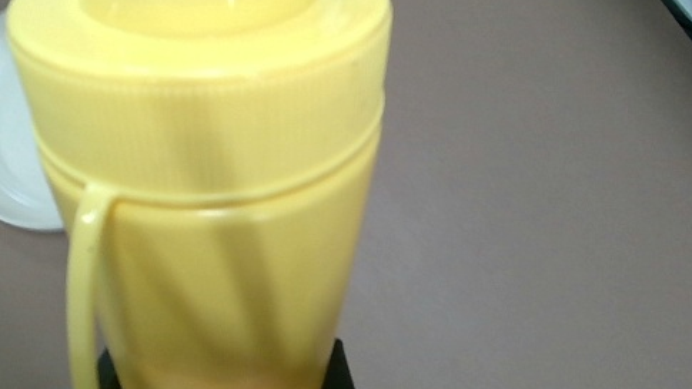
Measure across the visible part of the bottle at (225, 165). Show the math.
Physical size ≈ 5.0 cm
Edges: (44, 165), (371, 165)
Apparent size = 371 − 44 = 327 px
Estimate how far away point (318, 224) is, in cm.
8.6
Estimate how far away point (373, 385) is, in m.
0.413
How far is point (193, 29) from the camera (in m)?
0.071
